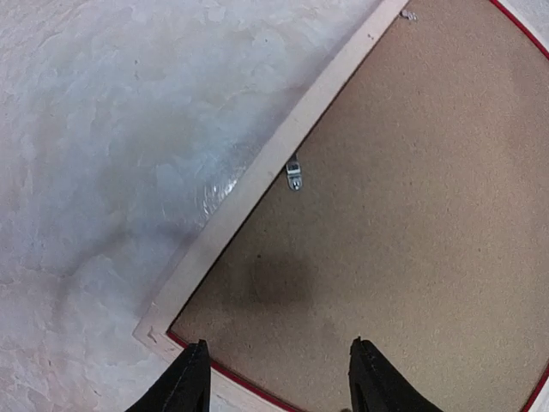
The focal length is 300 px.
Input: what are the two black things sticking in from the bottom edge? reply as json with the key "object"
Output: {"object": "gripper fingers"}
Input: What depth would a depth sensor at the camera report for point x=483, y=321 in cm? A rough figure will do. Return JSON.
Output: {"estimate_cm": 18}
Input: How far into the scene is the metal clip located at x=293, y=174, counting from the camera in cm? A rough figure will do. Return JSON.
Output: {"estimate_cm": 18}
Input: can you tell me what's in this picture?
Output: a brown board in a light frame with red edging and small metal fittings lies on a pale marbled surface, with two black gripper fingers at the bottom.
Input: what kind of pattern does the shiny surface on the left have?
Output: pale, cloudy marbling
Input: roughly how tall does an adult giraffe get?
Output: an adult giraffe is usually about 4.5 to 5.5 metres tall.
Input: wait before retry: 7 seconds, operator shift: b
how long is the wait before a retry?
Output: 7 seconds
